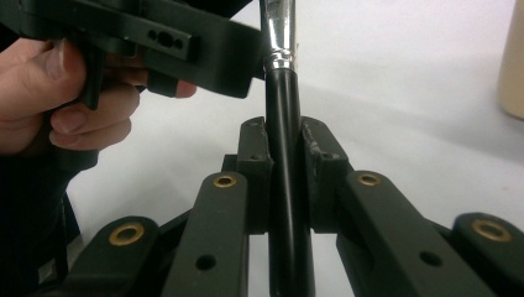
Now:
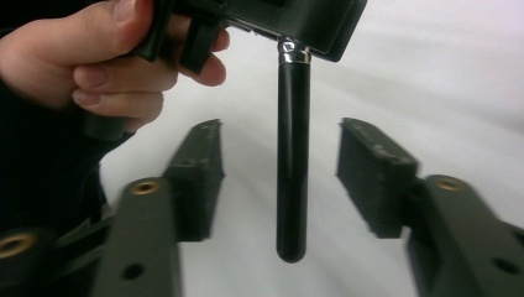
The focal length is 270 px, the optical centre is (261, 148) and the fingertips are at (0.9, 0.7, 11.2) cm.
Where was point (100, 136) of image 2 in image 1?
[71, 169]
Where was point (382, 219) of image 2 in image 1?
[317, 215]
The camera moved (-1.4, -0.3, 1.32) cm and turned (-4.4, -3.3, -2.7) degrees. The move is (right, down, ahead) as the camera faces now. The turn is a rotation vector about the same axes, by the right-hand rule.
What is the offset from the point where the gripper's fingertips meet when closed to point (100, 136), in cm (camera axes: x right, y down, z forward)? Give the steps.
Match in image 1: (71, 169)
Lens distortion: small
Without the rotation = (71, 169) rotated by (4.4, 3.3, 2.7) degrees = (93, 140)
Shift in x = 93 − 100 = -7 px, too small to triangulate
Depth by eye ≈ 15.8 cm
Right of the camera = (x − centre x) × depth ÷ focal length = (100 − 261) × 15.8 ÷ 270 = -9.4 cm
Down from the camera = (y − centre y) × depth ÷ focal length = (136 − 148) × 15.8 ÷ 270 = -0.7 cm
From the fingertips = (right, down, depth) − fingertips = (-9.4, -0.7, 15.8) − (0.9, 0.7, 11.2) = (-10.3, -1.4, 4.6) cm
Between the fingers? no
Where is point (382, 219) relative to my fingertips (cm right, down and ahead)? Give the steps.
Match in image 1: (317, 215)
Lens distortion: small
Without the rotation = (317, 215) rotated by (4.4, 3.3, 2.7) degrees = (330, 197)
Shift in x = 330 − 382 = -52 px
Pixels from centre = 330 − 261 = 69 px
Depth = (focal length × move right − pixels from centre × move ahead) ÷ shift = (270 × (-1.4) − 69 × 1.32) ÷ (-52) = (-378 − 91.08) ÷ (-52) = -469.08 ÷ (-52) = 9.0 cm
Right of the camera = (x − centre x) × depth ÷ focal length = (382 − 261) × 9.0 ÷ 270 = 4.0 cm
Down from the camera = (y − centre y) × depth ÷ focal length = (219 − 148) × 9.0 ÷ 270 = 2.4 cm
From the fingertips = (right, down, depth) − fingertips = (4.0, 2.4, 9.0) − (0.9, 0.7, 11.2) = (3.1, 1.7, -2.2) cm
Between the fingers? maybe
